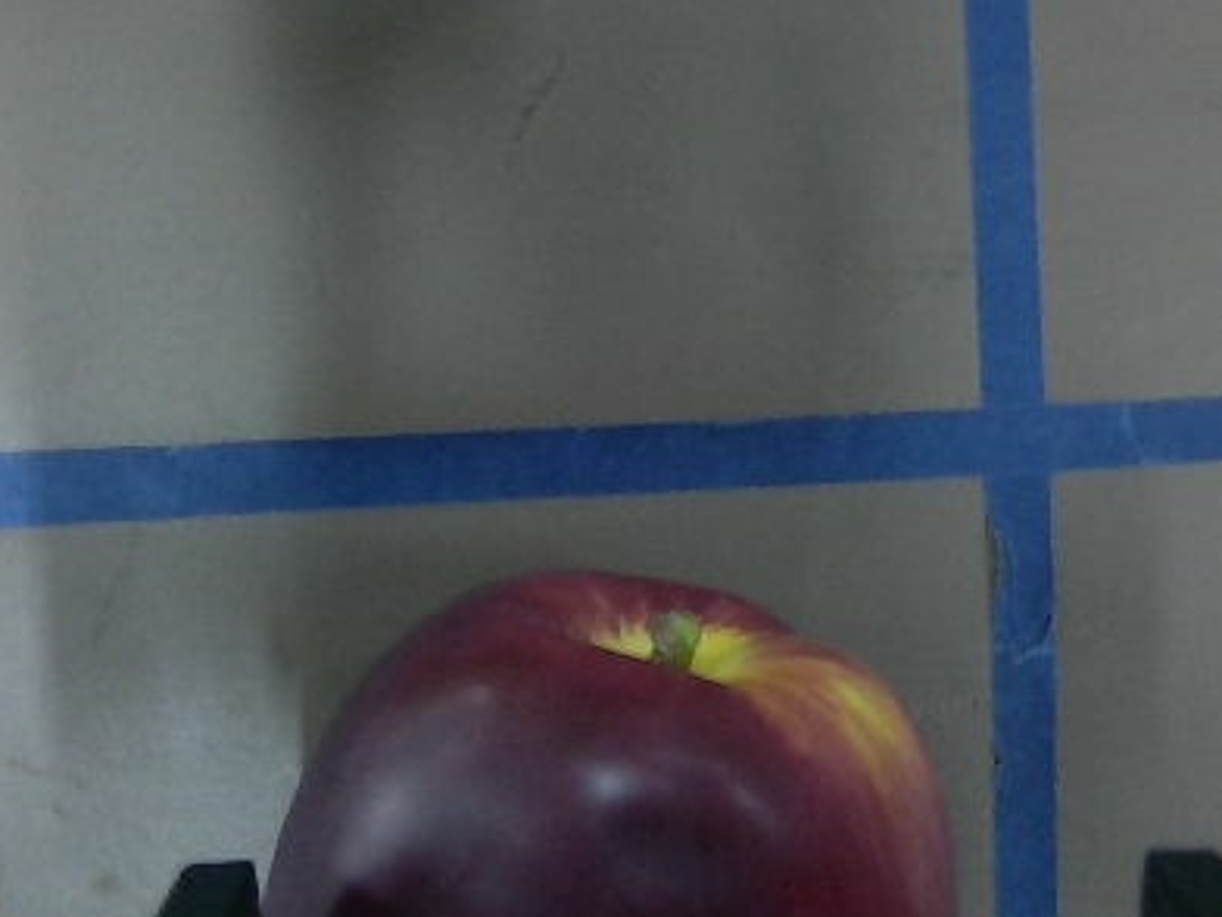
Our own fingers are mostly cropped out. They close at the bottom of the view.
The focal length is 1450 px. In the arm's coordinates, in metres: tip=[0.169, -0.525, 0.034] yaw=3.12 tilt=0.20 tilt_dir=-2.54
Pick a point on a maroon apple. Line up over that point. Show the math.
Maroon apple: at (615, 849)
Going straight down, the gripper lands at: (691, 889)
Offset right in the picture ≈ -0.012 m
Offset up in the picture ≈ 0.012 m
Picture right, in the arm's axes = (cos(yaw), sin(yaw)) = (cos(3.12), sin(3.12)) = (-1.000, 0.022)
Picture up, in the arm's axes = (-sin(yaw), cos(yaw)) = (-0.022, -1.000)
Move = offset right * picture right + offset up * picture up = -0.012 * (-1.000, 0.022) + 0.012 * (-0.022, -1.000) = (0.012, -0.012) m
New position = tip + move = (0.169, -0.525) + (0.012, -0.012) = (0.181, -0.537) m
Length of the move = sqrt(0.012^2 + (-0.012)^2) = 0.017 m
Lined up already (within 0.02 m)? 0.017 < 0.02, so yes
